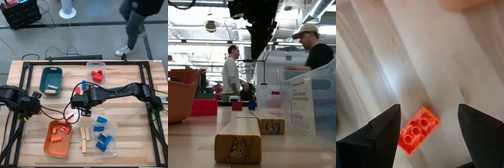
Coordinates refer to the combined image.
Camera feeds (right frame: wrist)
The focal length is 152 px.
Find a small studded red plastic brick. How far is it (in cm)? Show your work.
Position in the image: (417, 129)
Edges: (401, 146), (433, 113)
Size in pixels = √((433 - 401)² + (146 - 113)²) = 46 px
Physical size ≈ 6.4 cm
Distance = focal length · physical size / size in pixels = 152 · 6.4 / 46 = 21.1 cm
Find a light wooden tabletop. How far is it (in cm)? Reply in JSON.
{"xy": [488, 70], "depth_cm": 21.0}
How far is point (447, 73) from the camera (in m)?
0.215
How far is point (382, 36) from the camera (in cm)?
21.8
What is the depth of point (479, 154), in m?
0.078
